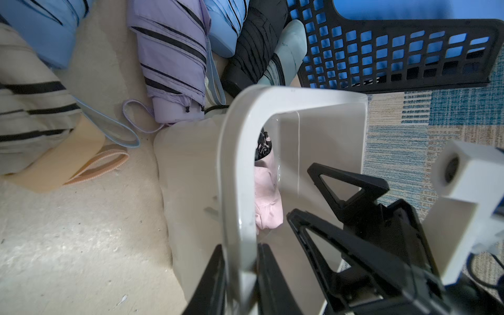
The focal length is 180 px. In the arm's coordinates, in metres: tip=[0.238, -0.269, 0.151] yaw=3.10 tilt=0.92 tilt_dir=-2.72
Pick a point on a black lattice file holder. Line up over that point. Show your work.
Black lattice file holder: pixel (384, 56)
Spot straight below the gripper: (145, 196)
Error right in the image ≈ 0.318 m
Error up in the image ≈ 0.177 m
Image right, in the arm's axes = (cos(yaw), sin(yaw)) = (cos(3.10), sin(3.10)) = (-0.999, 0.042)
Image up, in the arm's axes = (-sin(yaw), cos(yaw)) = (-0.042, -0.999)
Move = error right × image right + error up × image up = 0.318 × (-0.999, 0.042) + 0.177 × (-0.042, -0.999) = (-0.325, -0.163) m
New position = tip + move = (0.238, -0.269) + (-0.325, -0.163) = (-0.087, -0.432) m
Length of the move = √((-0.325)² + (-0.163)²) = 0.364 m
Lined up before the move (within 0.02 m)? 0.364 ≥ 0.02, so no
